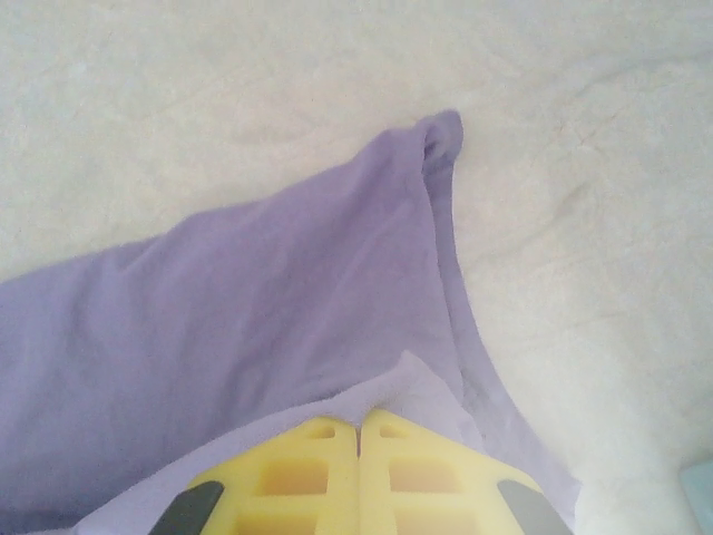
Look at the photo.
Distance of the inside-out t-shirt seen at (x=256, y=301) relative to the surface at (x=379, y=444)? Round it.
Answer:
About 17cm.
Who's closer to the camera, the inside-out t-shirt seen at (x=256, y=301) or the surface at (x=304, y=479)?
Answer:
The surface at (x=304, y=479).
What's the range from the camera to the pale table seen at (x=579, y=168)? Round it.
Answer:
About 23cm.
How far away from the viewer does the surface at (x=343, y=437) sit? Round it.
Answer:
About 8cm.
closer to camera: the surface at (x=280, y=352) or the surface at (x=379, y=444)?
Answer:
The surface at (x=379, y=444).
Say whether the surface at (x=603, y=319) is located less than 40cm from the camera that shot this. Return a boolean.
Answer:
True
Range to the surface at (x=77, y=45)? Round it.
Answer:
About 26cm.
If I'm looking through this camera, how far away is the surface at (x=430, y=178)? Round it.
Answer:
About 23cm.
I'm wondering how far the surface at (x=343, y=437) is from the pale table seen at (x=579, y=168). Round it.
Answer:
About 21cm.
